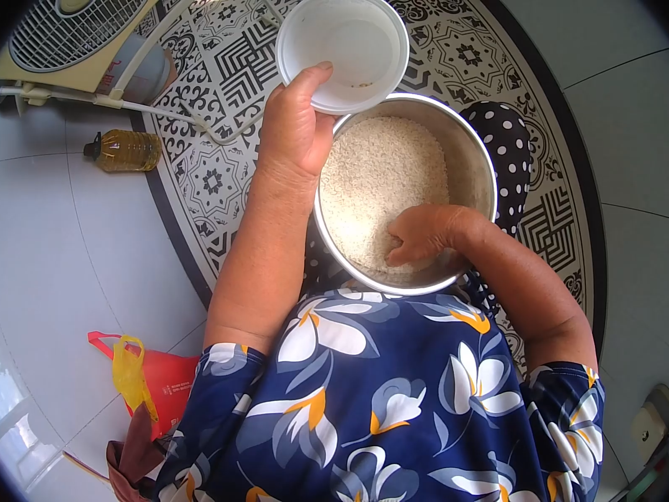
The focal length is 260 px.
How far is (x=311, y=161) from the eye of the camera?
22.2cm

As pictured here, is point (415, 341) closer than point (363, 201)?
Yes

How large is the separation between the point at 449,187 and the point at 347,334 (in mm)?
296

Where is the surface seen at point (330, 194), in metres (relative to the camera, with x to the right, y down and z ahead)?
(-0.006, -0.074, 0.334)

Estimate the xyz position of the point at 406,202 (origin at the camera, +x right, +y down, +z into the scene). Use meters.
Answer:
(0.112, -0.075, 0.385)

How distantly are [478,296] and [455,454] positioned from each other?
27.1cm

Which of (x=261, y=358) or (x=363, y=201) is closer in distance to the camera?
(x=261, y=358)

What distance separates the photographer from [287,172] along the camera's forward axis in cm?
21.2

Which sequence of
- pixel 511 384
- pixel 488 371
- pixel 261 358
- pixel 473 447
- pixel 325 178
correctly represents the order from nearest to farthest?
pixel 473 447 < pixel 511 384 < pixel 488 371 < pixel 261 358 < pixel 325 178

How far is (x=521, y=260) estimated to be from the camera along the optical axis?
220 millimetres

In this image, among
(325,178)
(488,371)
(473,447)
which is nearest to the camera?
(473,447)

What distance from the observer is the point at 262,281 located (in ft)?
0.790

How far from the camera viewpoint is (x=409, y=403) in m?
0.180

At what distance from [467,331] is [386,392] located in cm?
9.9

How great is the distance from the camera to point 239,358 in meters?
0.225

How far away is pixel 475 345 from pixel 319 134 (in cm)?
25.1

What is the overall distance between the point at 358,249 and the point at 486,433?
0.912ft

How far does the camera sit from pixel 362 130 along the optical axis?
30.7 centimetres

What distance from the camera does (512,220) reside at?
1.048 ft

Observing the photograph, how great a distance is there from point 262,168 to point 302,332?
152mm

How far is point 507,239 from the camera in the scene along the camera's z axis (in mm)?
238

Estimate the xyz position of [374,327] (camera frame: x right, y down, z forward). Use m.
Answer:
(0.038, 0.073, 0.238)

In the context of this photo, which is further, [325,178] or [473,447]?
[325,178]
